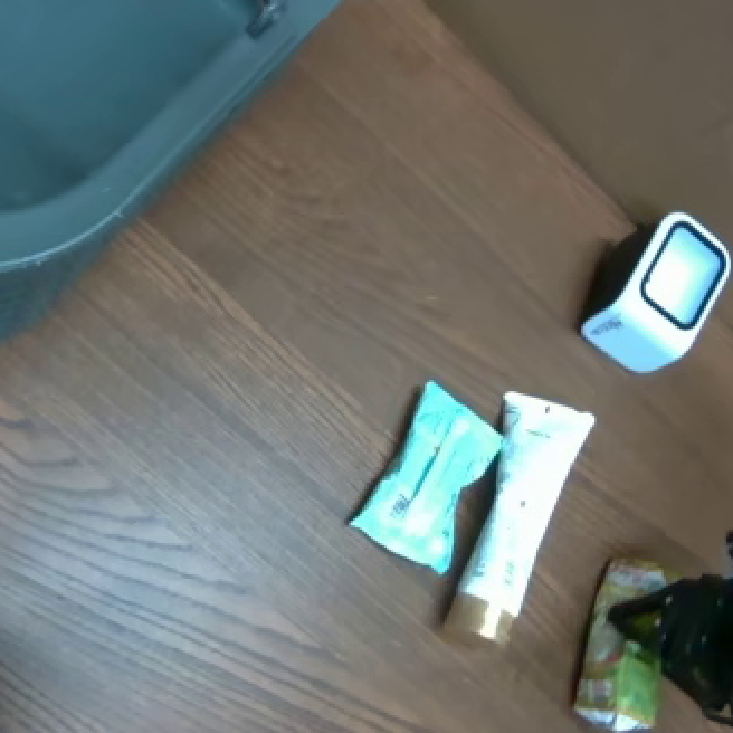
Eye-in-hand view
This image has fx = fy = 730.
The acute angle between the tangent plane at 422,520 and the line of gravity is 79 deg.
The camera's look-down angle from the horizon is 59 deg.
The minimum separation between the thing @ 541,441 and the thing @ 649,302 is 8.9 cm.
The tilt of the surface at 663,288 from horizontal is 18 deg.
